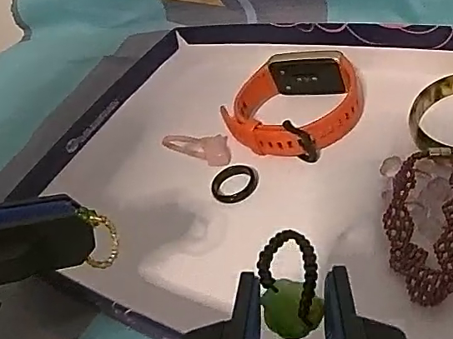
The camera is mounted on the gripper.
(1) If this photo were flipped upside down, would the watch appear above the green stone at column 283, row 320?
Solution: No.
(2) Rejecting the object shown lower in the frame, which of the watch or the green stone would be chosen?
Solution: The watch.
(3) Rotating the image by a half turn, which half holds the watch, left or right?
Solution: Left.
(4) Is a rightward sweep from the image centre the one that risks meeting the watch?
Solution: Yes.
